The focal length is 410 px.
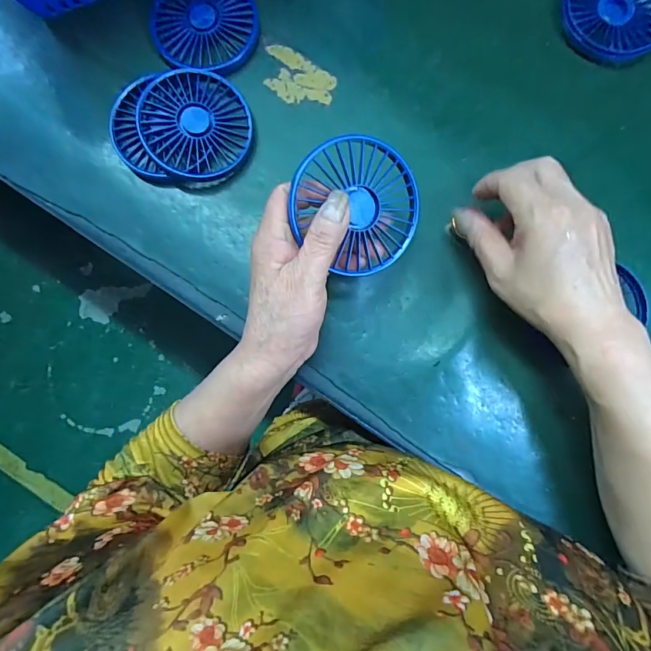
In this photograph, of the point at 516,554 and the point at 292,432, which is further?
the point at 292,432

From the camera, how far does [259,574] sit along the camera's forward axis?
0.620 ft

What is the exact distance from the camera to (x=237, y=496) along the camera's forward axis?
23.4 centimetres

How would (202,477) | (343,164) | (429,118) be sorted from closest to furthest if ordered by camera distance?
(343,164)
(202,477)
(429,118)

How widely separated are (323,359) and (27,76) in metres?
0.358

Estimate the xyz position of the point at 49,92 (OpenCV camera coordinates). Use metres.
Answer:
(-0.240, -0.203, 0.355)

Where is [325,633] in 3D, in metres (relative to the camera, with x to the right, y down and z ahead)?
(0.000, 0.128, 0.170)

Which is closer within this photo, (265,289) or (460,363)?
(265,289)

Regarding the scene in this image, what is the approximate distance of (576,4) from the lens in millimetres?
337

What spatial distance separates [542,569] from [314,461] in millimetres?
140

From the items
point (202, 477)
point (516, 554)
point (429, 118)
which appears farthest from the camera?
point (429, 118)

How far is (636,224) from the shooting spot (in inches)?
12.94

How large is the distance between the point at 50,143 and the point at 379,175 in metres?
0.287

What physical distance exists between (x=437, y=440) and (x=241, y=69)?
1.135ft

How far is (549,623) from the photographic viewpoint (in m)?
0.195

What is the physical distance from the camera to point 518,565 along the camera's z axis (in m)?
0.221

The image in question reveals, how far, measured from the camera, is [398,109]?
0.343 meters

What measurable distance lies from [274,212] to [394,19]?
0.227 metres

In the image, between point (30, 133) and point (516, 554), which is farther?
point (30, 133)

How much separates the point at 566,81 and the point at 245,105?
0.266 meters

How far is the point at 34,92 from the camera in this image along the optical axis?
357 mm

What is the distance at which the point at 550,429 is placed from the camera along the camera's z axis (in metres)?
0.319

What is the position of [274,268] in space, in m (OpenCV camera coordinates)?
(-0.031, -0.035, 0.249)
